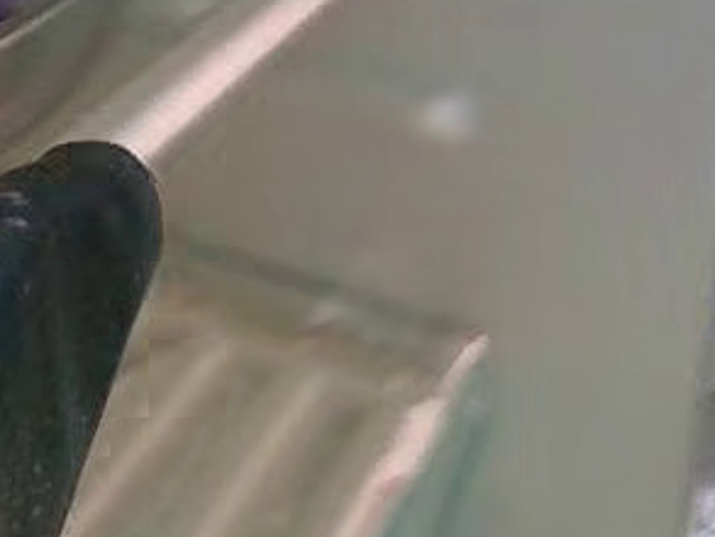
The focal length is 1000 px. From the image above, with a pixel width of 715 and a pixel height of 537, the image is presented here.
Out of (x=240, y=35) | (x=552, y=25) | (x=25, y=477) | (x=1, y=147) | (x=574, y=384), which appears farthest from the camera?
(x=574, y=384)

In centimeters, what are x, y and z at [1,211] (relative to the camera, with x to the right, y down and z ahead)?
(-2.7, -0.5, 7.7)

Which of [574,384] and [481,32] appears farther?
[574,384]

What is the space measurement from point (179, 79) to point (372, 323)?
19.2 centimetres

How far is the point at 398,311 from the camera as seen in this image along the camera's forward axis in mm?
355

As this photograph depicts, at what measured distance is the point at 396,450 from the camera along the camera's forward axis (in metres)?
0.304

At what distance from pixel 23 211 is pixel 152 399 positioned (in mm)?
252

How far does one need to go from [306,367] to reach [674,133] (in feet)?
0.456

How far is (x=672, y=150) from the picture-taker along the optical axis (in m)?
0.268

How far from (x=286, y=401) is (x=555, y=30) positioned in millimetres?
142

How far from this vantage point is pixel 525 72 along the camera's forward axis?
0.270 meters

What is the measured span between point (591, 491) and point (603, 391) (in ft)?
0.181

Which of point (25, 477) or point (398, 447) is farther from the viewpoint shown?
point (398, 447)

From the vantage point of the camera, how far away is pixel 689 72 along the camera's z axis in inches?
9.83

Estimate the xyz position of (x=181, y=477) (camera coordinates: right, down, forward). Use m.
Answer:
(-0.051, 0.060, 0.300)

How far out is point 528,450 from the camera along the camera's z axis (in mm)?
378

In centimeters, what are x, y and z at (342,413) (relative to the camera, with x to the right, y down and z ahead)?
(-0.4, 4.4, 31.4)

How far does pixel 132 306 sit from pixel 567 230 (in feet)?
0.727

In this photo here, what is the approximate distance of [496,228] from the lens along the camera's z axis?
1.029 feet

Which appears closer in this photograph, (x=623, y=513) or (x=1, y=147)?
(x=1, y=147)

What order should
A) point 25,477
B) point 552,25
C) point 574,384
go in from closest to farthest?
point 25,477
point 552,25
point 574,384

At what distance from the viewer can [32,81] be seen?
0.147 m

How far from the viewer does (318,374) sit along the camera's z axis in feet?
1.071
